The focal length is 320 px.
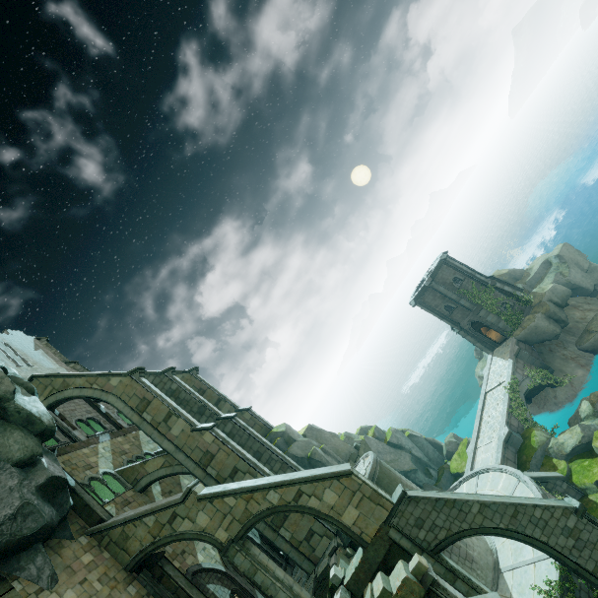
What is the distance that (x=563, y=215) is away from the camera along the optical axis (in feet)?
232

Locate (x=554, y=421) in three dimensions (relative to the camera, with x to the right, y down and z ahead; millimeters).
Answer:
(22549, 10806, 27806)

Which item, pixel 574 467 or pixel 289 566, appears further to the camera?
pixel 289 566

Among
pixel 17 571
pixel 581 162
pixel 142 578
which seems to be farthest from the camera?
pixel 581 162

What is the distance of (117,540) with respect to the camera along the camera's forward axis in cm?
1475

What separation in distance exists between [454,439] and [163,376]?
1092 inches

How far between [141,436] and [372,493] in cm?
1889

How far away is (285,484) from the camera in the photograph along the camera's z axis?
14.3 meters

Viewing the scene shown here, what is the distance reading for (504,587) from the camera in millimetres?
16037

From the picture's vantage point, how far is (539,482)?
61.5ft

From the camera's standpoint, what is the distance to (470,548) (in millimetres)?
17630

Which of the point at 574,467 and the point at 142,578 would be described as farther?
the point at 574,467

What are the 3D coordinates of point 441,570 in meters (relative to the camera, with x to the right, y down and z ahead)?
(5.87, 11.17, 12.99)

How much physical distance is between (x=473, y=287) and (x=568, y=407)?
12991 millimetres

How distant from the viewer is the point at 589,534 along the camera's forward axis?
12.7 m

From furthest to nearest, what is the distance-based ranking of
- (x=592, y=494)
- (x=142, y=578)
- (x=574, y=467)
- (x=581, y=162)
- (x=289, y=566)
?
(x=581, y=162), (x=289, y=566), (x=574, y=467), (x=592, y=494), (x=142, y=578)

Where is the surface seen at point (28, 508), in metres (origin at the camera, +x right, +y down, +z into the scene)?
(-10.77, 8.35, 12.66)

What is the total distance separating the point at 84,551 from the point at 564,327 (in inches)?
1511

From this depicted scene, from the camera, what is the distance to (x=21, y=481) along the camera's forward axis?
13.1 m

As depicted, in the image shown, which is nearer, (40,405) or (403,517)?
(403,517)

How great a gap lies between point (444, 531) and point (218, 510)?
32.5 ft

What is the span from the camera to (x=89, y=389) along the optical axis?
20.8 metres

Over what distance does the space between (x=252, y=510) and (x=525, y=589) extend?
1351cm
